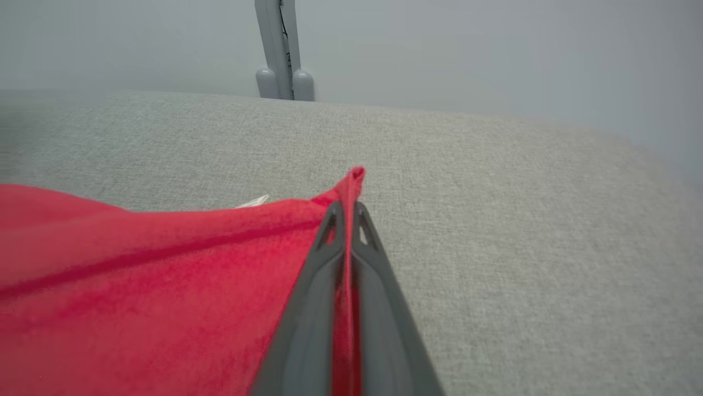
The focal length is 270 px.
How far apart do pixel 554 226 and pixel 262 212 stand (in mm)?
172

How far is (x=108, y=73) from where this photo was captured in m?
0.53

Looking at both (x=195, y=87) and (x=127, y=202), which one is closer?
(x=127, y=202)

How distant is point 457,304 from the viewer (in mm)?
128

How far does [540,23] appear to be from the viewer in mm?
384

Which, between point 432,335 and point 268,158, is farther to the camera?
point 268,158

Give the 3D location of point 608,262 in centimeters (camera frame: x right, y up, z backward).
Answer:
(14.8, -3.9, -14.8)

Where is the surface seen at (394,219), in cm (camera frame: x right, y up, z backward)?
(2.6, -1.4, -15.8)

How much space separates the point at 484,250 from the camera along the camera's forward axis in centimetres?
14.8

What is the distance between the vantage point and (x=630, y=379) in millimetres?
112

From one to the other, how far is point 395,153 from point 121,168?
0.19 m

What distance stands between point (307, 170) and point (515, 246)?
5.26 inches

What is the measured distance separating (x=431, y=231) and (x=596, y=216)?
11.3 centimetres

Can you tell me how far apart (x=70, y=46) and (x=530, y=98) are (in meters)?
0.87

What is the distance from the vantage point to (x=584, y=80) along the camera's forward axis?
43.6 centimetres

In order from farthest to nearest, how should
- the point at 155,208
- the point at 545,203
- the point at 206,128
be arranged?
1. the point at 206,128
2. the point at 545,203
3. the point at 155,208

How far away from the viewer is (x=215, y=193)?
162 mm

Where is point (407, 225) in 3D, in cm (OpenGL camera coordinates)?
(3.3, -1.8, -15.6)

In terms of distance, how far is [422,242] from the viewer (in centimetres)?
14.9

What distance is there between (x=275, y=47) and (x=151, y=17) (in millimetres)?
211

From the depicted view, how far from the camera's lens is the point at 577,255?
0.15 m

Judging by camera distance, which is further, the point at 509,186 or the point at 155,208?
the point at 509,186

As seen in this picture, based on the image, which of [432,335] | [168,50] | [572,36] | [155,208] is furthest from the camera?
[168,50]
